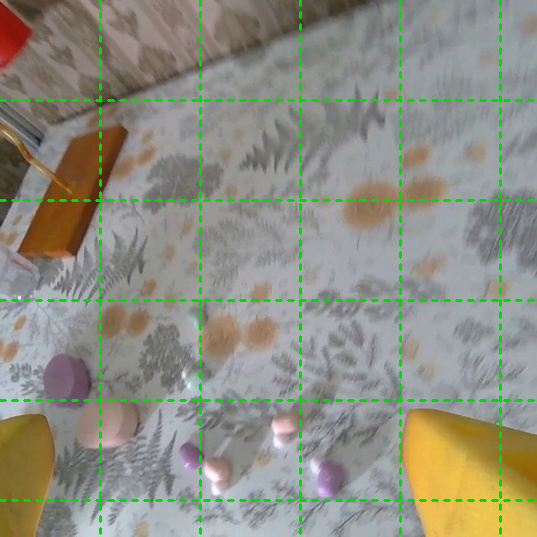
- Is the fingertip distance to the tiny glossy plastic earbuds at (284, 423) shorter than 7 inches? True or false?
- false
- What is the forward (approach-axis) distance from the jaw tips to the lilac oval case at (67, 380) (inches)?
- approx. 11.1 inches
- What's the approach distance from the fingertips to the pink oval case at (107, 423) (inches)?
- approx. 8.7 inches
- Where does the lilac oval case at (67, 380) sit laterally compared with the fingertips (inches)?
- left by 6.1 inches
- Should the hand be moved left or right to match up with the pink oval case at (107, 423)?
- left
